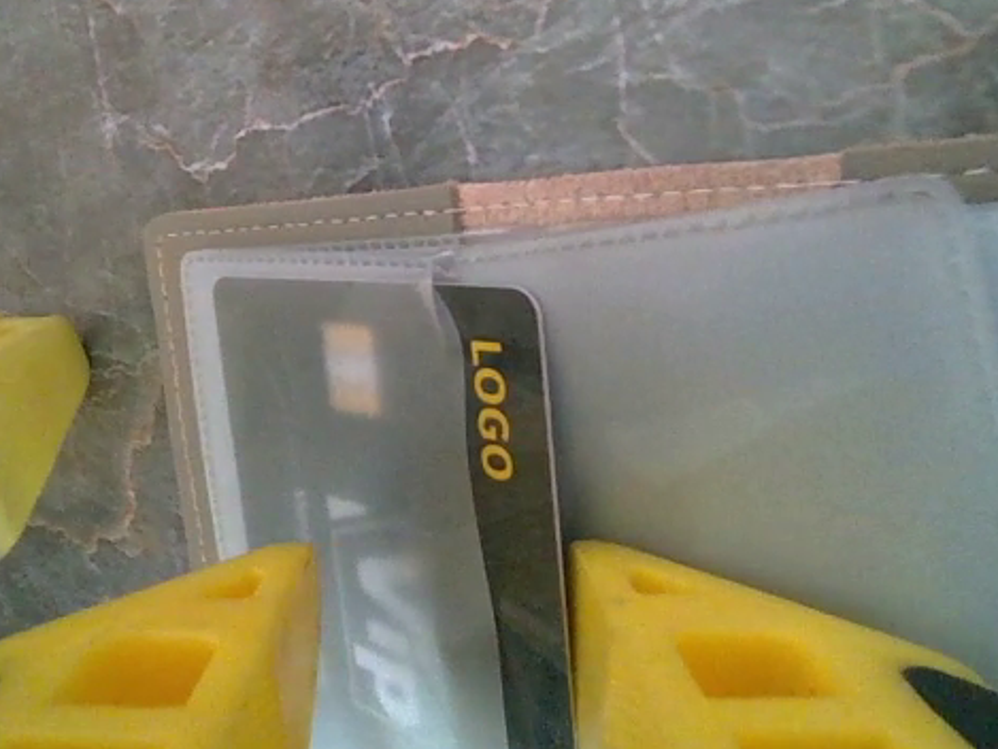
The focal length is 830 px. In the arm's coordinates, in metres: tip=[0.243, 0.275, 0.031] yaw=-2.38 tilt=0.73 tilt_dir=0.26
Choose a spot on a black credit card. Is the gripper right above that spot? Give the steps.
Black credit card: at (511, 467)
Going straight down, the gripper lands at: (489, 551)
Gap right in the image ≈ 0.004 m
Gap up in the image ≈ 0.011 m
Image right, in the arm's axes = (cos(yaw), sin(yaw)) = (cos(-2.38), sin(-2.38)) = (-0.724, -0.690)
Image up, in the arm's axes = (-sin(yaw), cos(yaw)) = (0.690, -0.724)
Move = gap right × image right + gap up × image up = 0.004 × (-0.724, -0.690) + 0.011 × (0.690, -0.724) = (0.005, -0.011) m
Goal = tip + move = (0.243, 0.275) + (0.005, -0.011) = (0.248, 0.264) m
Length of the move = √(0.005² + (-0.011)²) = 0.012 m
Lined up (within 0.02 m)? 0.012 < 0.02, so yes
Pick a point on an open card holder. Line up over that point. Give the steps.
Open card holder: at (309, 215)
Going straight down, the gripper lands at: (489, 551)
Gap right in the image ≈ -0.035 m
Gap up in the image ≈ 0.039 m
Image right, in the arm's axes = (cos(yaw), sin(yaw)) = (cos(-2.38), sin(-2.38)) = (-0.724, -0.690)
Image up, in the arm's axes = (-sin(yaw), cos(yaw)) = (0.690, -0.724)
Move = gap right × image right + gap up × image up = -0.035 × (-0.724, -0.690) + 0.039 × (0.690, -0.724) = (0.052, -0.004) m
Goal = tip + move = (0.243, 0.275) + (0.052, -0.004) = (0.295, 0.271) m
Length of the move = √(0.052² + (-0.004)²) = 0.052 m
Already lined up (within 0.02 m)? 0.052 ≥ 0.02, so no
